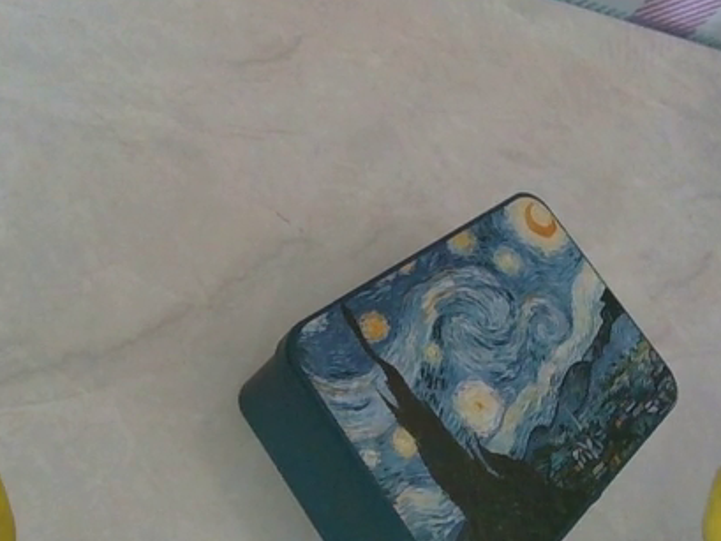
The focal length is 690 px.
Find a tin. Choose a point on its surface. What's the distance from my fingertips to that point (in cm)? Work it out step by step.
Where the fingertips would meet: pixel (357, 505), depth ~ 9.3 cm
Tin: pixel (476, 409), depth ~ 28.3 cm
Forward = object depth - fingertip depth = 28.3 - 9.3 = 19.0 cm
Right of the fingertips ~ 5.1 cm
Down from the fingertips ~ 3.3 cm
Total distance = sqrt(forward**2 + right**2 + down**2) = sqrt(19.0**2 + 5.1**2 + 3.3**2) = 19.9 cm
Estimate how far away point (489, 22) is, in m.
0.55
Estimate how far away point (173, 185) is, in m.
0.36
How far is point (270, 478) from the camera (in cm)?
31.1
